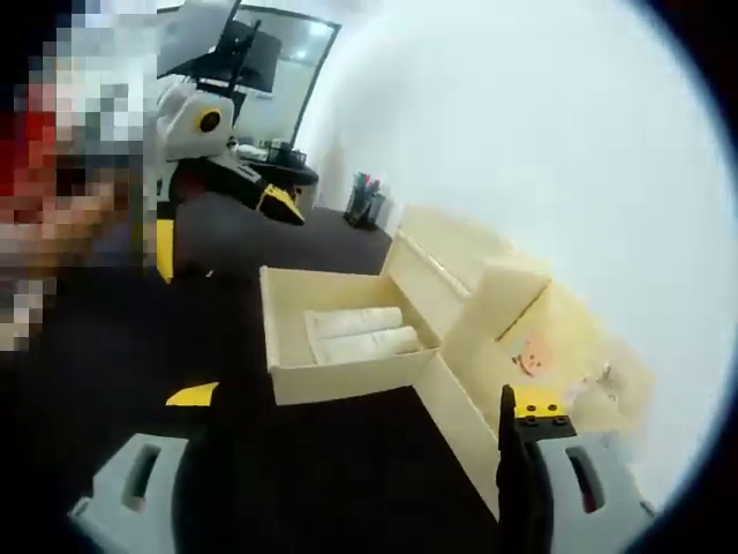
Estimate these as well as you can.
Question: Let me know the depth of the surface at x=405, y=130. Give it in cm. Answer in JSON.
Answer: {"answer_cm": 60.5}

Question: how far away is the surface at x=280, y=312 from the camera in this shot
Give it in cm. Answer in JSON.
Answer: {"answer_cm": 26.4}

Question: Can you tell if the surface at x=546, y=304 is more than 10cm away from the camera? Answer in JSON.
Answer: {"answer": true}

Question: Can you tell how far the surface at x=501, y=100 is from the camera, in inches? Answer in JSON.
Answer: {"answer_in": 13.0}

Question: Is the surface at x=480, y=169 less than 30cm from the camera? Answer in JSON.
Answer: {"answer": false}

